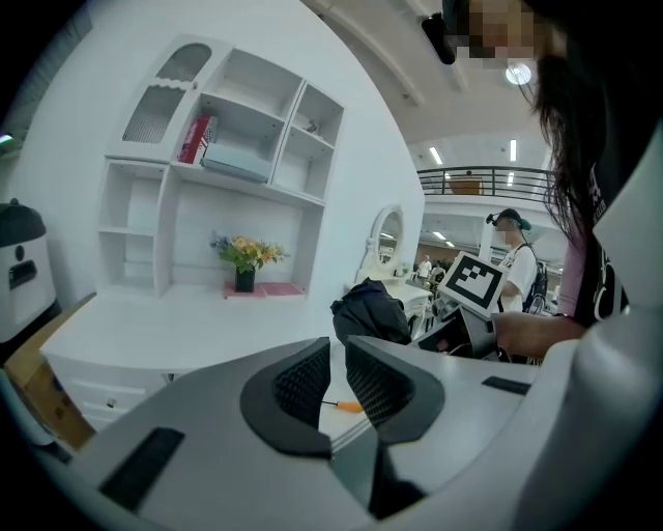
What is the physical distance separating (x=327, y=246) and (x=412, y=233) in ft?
4.92

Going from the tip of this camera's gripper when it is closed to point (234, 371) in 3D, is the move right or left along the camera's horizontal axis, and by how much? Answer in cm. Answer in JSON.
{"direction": "left", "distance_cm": 5.6}

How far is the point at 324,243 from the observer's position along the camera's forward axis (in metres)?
1.16

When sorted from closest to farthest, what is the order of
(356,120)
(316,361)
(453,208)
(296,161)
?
(316,361) → (296,161) → (356,120) → (453,208)

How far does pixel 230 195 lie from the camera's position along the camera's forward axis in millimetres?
693

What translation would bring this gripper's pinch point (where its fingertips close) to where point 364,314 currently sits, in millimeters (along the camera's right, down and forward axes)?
(33, 16, 93)

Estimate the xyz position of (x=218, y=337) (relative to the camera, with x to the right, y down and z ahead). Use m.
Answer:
(-0.341, 0.220, 0.377)

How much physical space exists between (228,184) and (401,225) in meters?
1.67

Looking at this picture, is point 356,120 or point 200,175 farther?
point 356,120

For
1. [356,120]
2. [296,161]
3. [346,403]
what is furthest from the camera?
[356,120]

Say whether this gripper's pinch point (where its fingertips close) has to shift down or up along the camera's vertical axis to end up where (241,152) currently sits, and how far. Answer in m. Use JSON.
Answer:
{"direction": "up", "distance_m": 0.447}

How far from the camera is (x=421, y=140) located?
143.85 inches

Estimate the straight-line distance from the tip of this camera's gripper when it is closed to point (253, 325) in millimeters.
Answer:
511

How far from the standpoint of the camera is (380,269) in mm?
1577

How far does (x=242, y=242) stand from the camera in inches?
22.19

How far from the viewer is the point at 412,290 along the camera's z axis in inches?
63.17

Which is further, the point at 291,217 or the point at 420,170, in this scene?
the point at 420,170

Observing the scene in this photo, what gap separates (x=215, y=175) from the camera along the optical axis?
48.8 cm

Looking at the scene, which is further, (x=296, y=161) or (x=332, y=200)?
(x=332, y=200)

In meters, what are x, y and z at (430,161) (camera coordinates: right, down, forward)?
(3.005, -3.162, 3.891)

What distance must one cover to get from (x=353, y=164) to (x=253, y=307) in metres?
1.25

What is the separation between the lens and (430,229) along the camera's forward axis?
4.47 metres

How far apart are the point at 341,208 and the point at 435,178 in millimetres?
4381

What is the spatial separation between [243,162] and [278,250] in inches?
14.91

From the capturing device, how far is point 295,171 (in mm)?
880

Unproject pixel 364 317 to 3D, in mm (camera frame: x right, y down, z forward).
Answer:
(41, 73, 200)

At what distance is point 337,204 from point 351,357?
116.2cm
